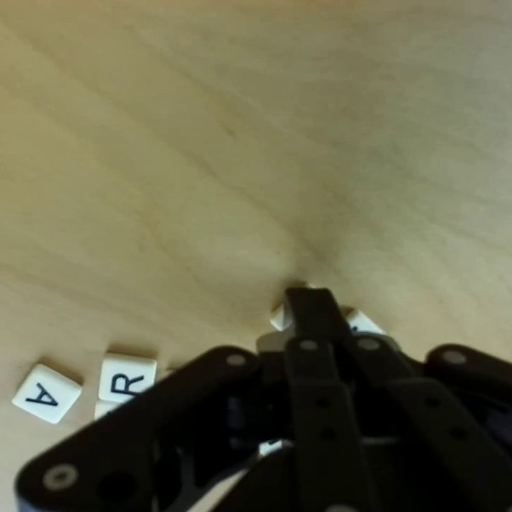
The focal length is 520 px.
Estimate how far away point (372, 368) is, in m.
0.118
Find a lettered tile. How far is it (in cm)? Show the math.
Position in the image: (48, 393)
Opposite edges: (24, 381), (70, 408)
Span in pixels = √((70 − 24)² + (408 − 381)²) = 53 px
True span ≈ 1.9 cm
Depth = focal length × true span / span in pixels = 520 × 1.9 / 53 = 18.6 cm
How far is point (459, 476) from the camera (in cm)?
7.8
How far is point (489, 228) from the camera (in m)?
0.165
